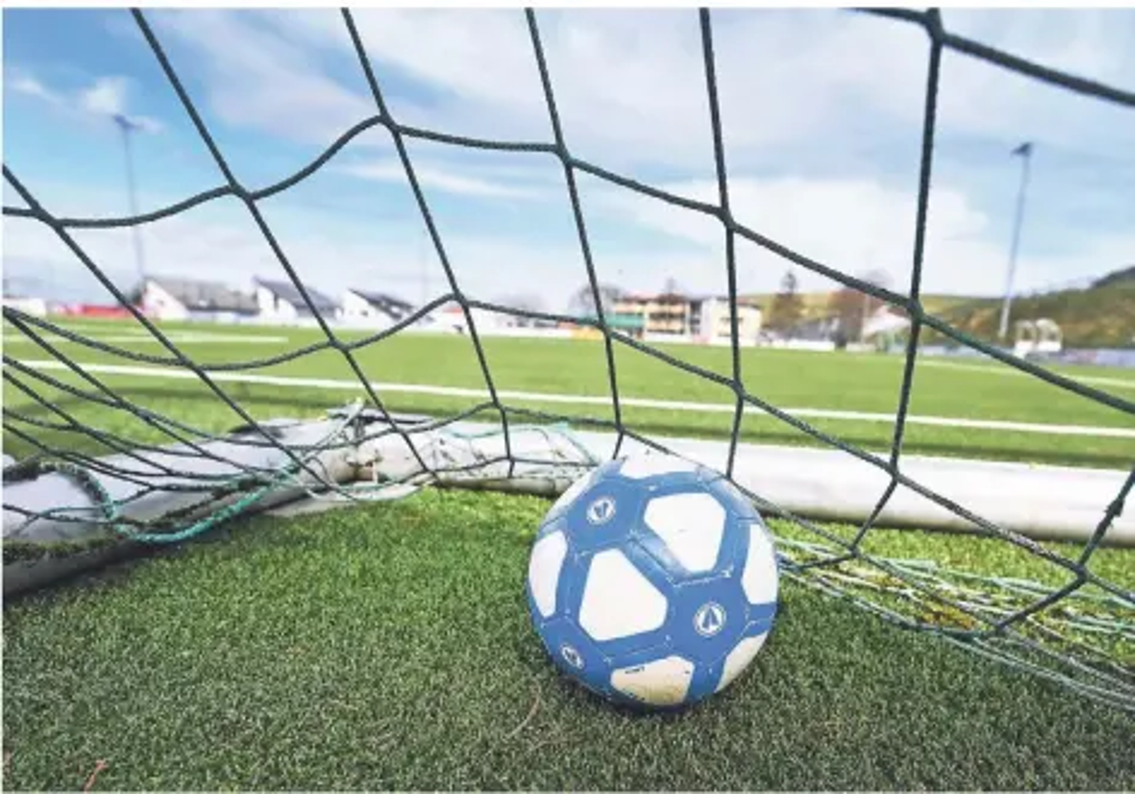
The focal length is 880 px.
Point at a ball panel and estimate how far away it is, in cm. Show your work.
Location: (708, 619)
Opposite edges: (688, 658), (729, 578)
Size in the image = √((729 − 688)² + (658 − 578)²) = 90 px
Actual size ≈ 7.8 cm
Distance = focal length × actual size ÷ size in the image = 880 × 7.8 ÷ 90 = 76.3 cm
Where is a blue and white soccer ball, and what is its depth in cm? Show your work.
Location: (652, 581)
Opposite edges: (621, 460), (686, 703)
Size in the image = √((686 − 621)² + (703 − 460)²) = 252 px
Actual size ≈ 22.1 cm
Distance = focal length × actual size ÷ size in the image = 880 × 22.1 ÷ 252 = 77.2 cm
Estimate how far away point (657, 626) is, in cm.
77.2
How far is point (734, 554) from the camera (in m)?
0.78
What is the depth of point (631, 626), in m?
0.77
